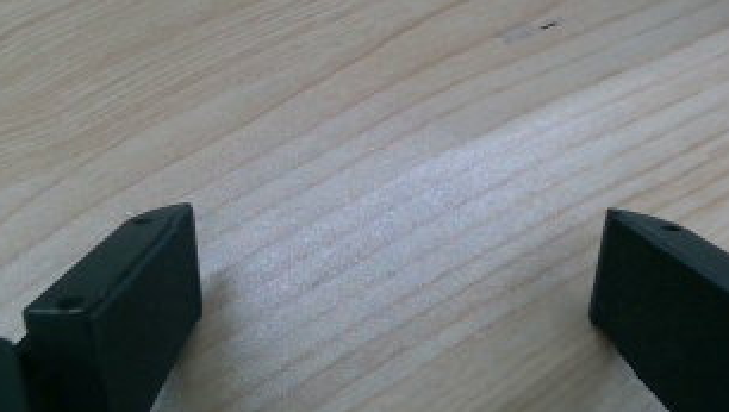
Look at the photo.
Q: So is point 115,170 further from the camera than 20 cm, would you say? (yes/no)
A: No.
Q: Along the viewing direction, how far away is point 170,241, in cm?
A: I'd estimate 7.8 cm.
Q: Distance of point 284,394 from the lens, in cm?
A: The camera is 9.5 cm from point 284,394.
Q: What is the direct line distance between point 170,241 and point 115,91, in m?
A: That's roughly 0.068 m.
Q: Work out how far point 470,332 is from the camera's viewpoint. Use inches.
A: Depth: 4.0 in.
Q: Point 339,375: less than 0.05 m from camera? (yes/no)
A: No.
